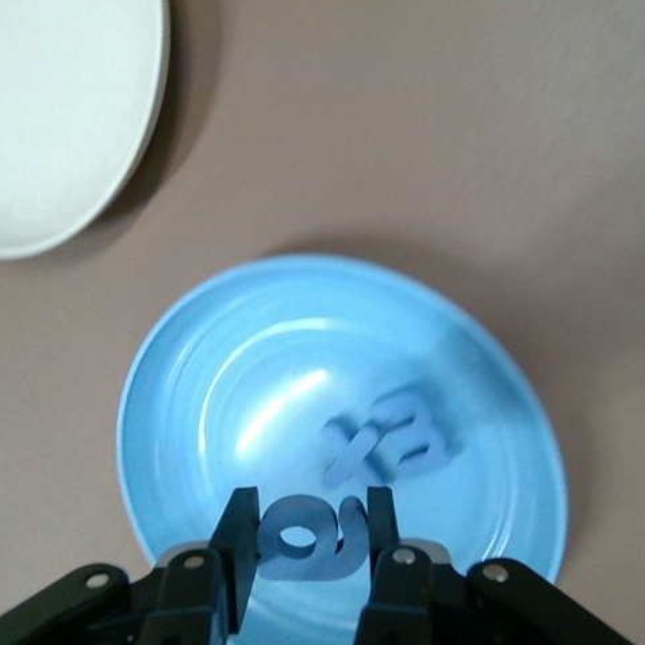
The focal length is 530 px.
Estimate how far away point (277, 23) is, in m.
0.219
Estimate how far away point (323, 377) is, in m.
0.235
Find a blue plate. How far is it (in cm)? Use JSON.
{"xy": [291, 344], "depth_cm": 23.2}
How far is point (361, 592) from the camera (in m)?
0.253
